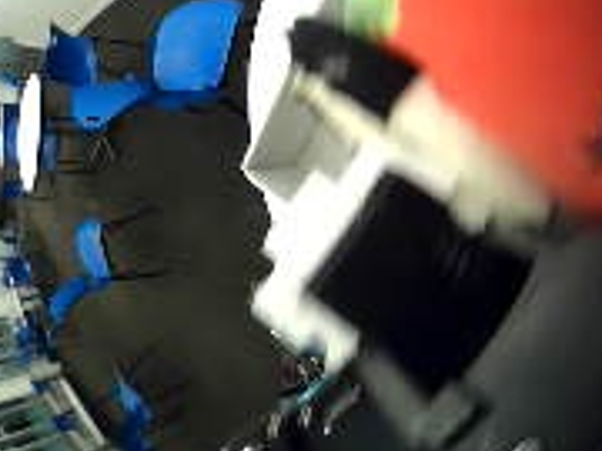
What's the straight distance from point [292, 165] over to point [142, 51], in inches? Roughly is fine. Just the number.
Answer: 89
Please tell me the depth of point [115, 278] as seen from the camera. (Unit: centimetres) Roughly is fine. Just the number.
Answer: 146
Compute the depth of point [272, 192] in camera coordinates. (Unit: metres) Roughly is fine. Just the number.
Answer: 0.26
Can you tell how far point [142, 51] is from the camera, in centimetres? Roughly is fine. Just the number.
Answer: 156
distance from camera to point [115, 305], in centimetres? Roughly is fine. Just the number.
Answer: 232
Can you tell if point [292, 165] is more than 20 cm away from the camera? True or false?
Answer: true
